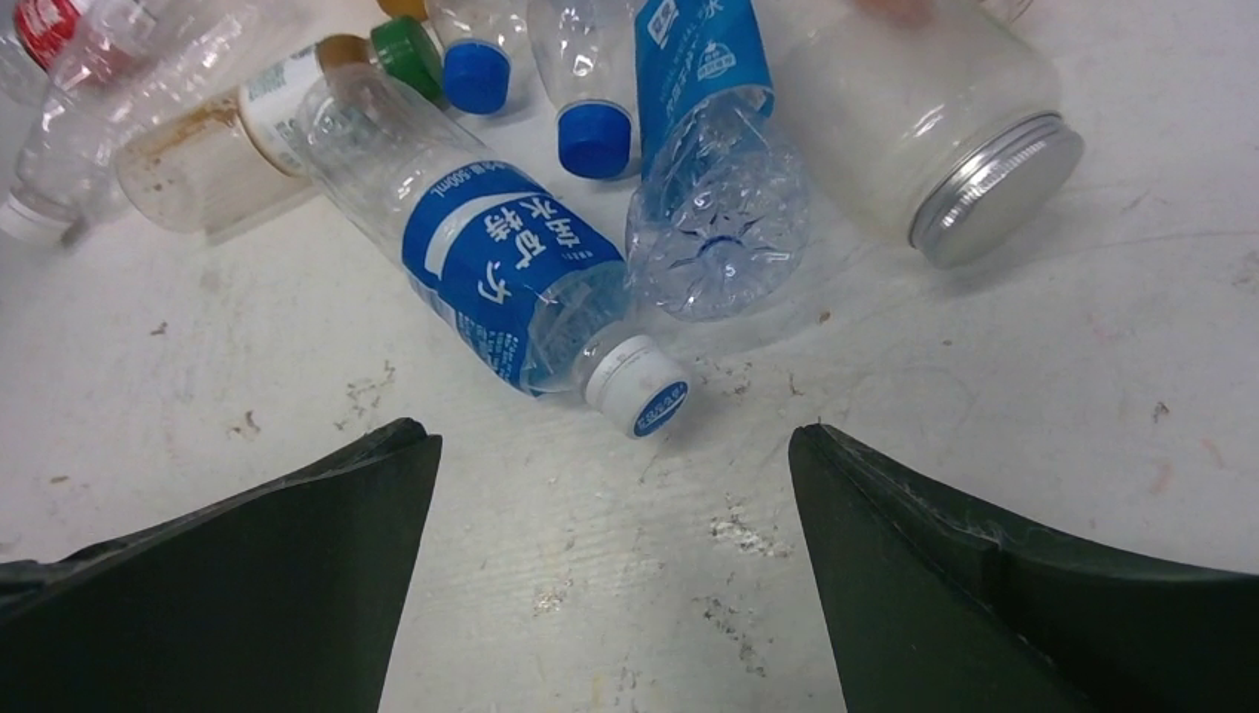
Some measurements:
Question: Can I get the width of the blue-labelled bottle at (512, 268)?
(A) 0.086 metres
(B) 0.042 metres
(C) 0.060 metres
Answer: (C) 0.060 metres

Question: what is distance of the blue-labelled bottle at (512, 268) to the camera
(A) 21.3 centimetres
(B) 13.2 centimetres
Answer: (A) 21.3 centimetres

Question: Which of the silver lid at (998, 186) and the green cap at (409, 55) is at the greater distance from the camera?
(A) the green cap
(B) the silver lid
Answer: (A) the green cap

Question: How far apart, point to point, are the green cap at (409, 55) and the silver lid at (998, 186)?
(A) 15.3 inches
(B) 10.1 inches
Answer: (B) 10.1 inches

